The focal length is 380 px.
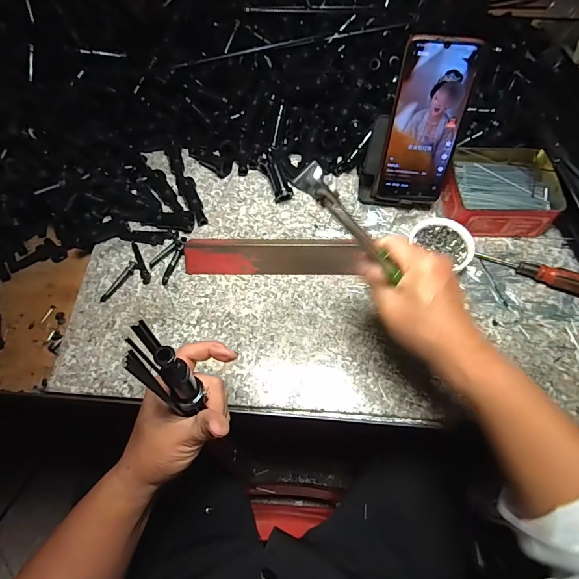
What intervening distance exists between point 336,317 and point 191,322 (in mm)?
165

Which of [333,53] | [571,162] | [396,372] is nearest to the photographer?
[396,372]

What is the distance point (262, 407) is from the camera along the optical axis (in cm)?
39.0

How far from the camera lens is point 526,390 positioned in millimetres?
281

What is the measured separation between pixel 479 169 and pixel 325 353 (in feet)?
1.022

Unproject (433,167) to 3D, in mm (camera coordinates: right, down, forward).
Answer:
(170, -142, 457)

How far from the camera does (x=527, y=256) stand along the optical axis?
46.8 cm

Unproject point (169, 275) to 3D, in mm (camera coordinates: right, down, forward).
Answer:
(-144, -17, 457)

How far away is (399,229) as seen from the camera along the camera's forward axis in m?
0.488

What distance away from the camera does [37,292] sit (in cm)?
47.7

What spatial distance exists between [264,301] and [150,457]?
0.211 meters

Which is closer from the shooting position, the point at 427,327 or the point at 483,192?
the point at 427,327

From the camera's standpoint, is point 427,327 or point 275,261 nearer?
point 427,327

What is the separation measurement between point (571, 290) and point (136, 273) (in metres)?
0.505

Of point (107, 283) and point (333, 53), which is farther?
point (333, 53)

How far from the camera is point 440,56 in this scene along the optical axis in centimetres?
39.1

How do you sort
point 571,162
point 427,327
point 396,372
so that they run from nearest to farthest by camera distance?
point 427,327 < point 396,372 < point 571,162

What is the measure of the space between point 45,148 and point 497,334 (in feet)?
1.918

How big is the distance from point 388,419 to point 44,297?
43.6cm

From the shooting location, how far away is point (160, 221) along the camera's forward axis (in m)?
0.485

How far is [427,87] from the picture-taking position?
0.408m

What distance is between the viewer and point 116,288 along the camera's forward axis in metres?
0.449

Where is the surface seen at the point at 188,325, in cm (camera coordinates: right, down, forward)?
(-11.5, 4.1, 42.7)
